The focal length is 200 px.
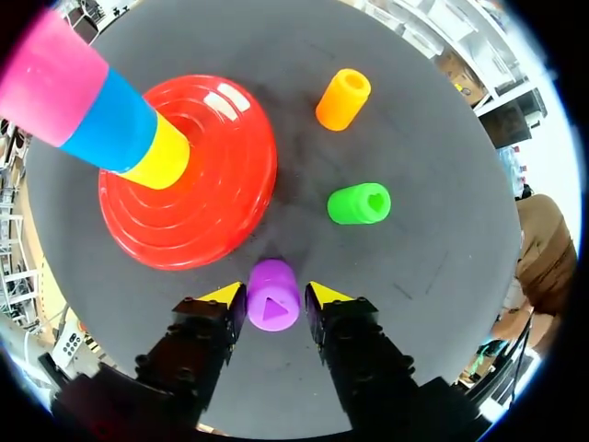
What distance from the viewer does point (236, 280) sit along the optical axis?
5.86 inches

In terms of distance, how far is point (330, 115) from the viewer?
5.42 inches

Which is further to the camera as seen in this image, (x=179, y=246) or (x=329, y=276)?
(x=329, y=276)

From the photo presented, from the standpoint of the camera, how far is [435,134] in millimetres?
166

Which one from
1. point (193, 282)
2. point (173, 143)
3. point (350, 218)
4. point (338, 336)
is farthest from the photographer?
point (193, 282)

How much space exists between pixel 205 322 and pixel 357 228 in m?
0.134

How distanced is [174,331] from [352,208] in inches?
4.47

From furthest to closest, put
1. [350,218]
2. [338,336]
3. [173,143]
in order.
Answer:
[350,218] > [173,143] > [338,336]

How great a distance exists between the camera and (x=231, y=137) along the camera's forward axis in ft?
0.411

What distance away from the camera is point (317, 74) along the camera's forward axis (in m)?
0.156

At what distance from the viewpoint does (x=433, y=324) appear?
162 mm

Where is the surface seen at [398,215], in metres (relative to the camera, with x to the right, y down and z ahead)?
(0.108, 0.000, 0.159)

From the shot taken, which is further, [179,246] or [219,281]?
[219,281]

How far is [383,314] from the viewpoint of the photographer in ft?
0.516

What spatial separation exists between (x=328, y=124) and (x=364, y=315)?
0.475 feet

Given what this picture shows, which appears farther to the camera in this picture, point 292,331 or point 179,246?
point 292,331

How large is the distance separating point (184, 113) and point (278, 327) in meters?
0.163

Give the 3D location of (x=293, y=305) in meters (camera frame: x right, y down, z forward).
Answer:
(0.006, 0.050, 0.099)

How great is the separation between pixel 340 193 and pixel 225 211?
0.081m

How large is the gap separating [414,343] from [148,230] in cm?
30.6

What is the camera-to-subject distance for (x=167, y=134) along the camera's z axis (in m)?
0.091

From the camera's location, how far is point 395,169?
0.160m

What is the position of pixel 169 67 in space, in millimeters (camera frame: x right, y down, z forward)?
(-130, -170, 146)
